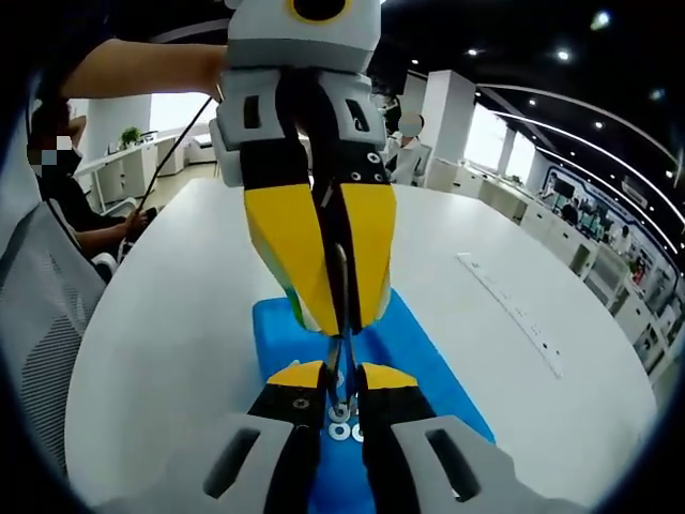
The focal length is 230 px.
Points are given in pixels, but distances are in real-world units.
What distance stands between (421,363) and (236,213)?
0.391m

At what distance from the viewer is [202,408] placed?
0.121 metres

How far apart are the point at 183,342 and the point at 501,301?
16.70 inches

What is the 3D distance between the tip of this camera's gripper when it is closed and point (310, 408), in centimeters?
6.3

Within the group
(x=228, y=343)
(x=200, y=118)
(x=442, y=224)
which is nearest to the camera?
(x=228, y=343)

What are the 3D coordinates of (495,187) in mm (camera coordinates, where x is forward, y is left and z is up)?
(2469, -2054, 1004)

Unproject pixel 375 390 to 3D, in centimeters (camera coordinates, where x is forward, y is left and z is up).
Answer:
(7.8, -1.2, -5.1)

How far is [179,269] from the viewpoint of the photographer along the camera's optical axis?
0.784 ft

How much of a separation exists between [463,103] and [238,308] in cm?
478.5

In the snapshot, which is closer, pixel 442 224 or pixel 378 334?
pixel 378 334

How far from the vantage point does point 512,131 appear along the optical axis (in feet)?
12.799

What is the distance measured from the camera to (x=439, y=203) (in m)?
0.674

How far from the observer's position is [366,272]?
0.243 feet

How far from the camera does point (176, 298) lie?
201 millimetres

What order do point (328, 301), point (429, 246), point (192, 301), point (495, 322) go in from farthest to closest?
point (429, 246), point (495, 322), point (192, 301), point (328, 301)

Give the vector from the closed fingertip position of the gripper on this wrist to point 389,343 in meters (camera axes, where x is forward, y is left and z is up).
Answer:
(0.069, -0.037, -0.013)

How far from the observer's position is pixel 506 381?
0.175 m

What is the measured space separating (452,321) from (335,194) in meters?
0.238

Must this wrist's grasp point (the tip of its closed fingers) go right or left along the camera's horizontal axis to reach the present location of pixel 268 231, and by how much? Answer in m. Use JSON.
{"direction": "left", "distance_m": 0.027}

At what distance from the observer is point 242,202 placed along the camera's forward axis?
43.3 cm

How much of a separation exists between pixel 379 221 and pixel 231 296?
208 millimetres

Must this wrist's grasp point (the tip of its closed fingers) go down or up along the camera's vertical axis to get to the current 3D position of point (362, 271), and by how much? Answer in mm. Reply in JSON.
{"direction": "up", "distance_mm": 59}

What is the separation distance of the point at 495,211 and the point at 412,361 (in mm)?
963

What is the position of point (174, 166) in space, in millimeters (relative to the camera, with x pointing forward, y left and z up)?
(2860, 2948, 1655)

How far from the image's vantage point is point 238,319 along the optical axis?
0.202m

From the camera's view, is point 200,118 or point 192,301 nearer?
point 192,301

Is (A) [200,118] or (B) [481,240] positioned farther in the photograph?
(A) [200,118]
